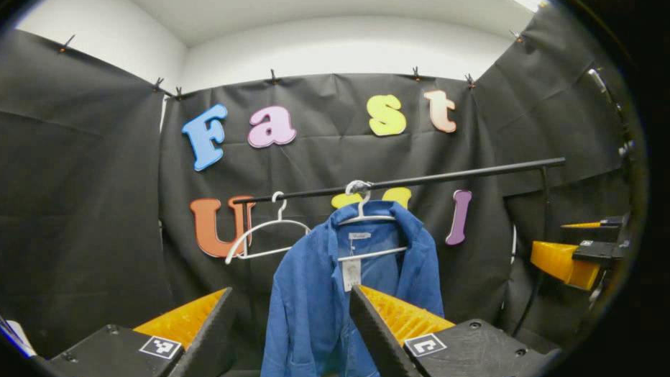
measured depth of point [282, 190] (inches): 36.5
farther from lens, point [290, 95] or point [198, 58]: point [198, 58]
farther from lens, point [342, 233] or point [460, 283]: point [460, 283]
measured distance point [175, 99] to point [342, 233] (inches): 45.4
viewer distance to point [175, 99] (inches): 36.2
real distance point [460, 283] to point [290, 95] (inches): 51.6
sensor-to-point [149, 144] distance (inches): 31.4
point [282, 190]–point [198, 58] distance (inches): 64.3
